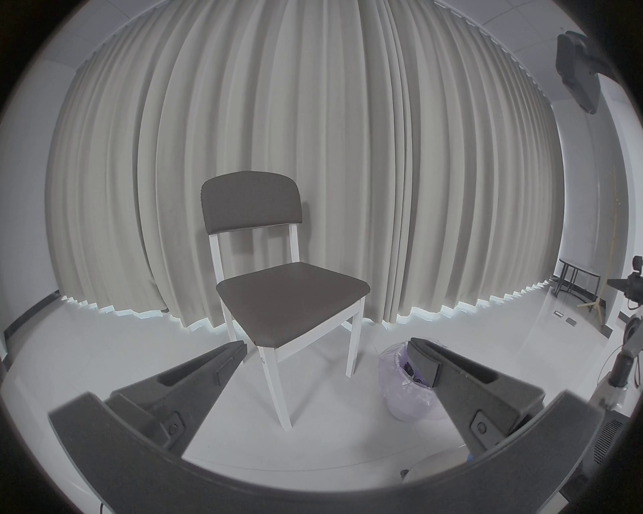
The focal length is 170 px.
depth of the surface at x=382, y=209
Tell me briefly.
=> 810 mm, roughly.
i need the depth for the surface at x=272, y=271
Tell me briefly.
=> Roughly 625 mm.
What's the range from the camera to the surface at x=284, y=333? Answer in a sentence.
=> The camera is 312 mm from the surface at x=284, y=333.
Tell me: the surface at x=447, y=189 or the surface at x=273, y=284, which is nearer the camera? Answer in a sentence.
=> That's the surface at x=273, y=284.
